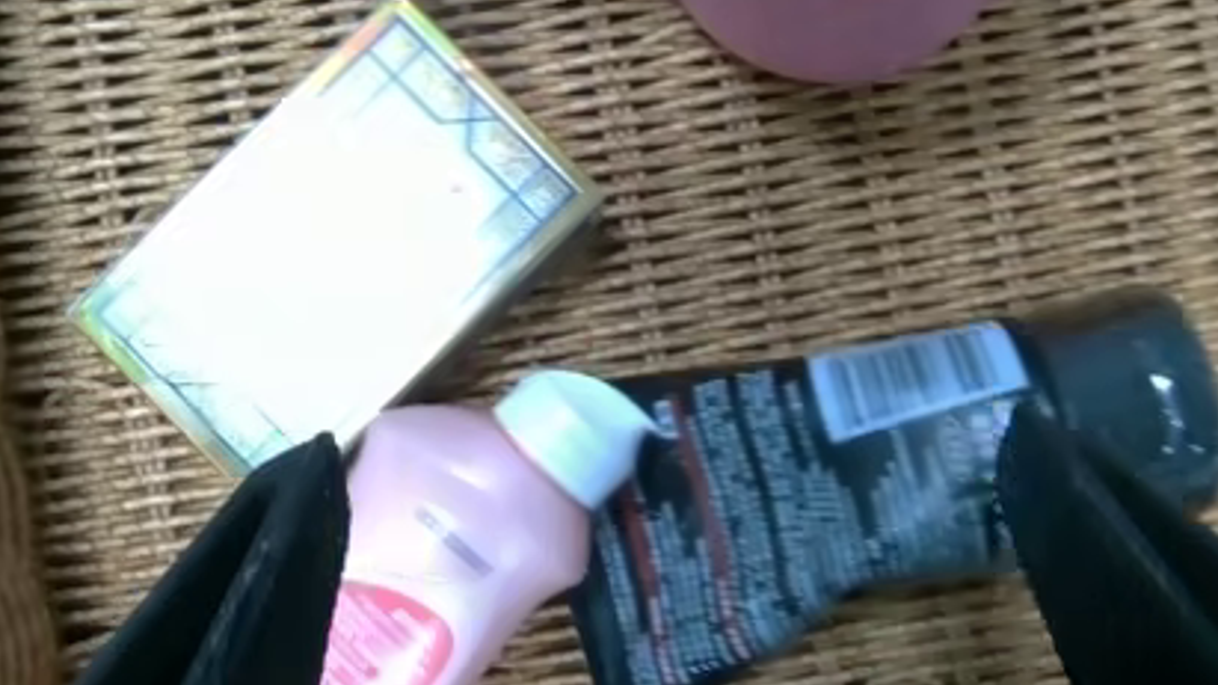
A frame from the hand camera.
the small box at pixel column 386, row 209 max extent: 0.095 m
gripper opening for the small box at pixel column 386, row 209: 0.060 m
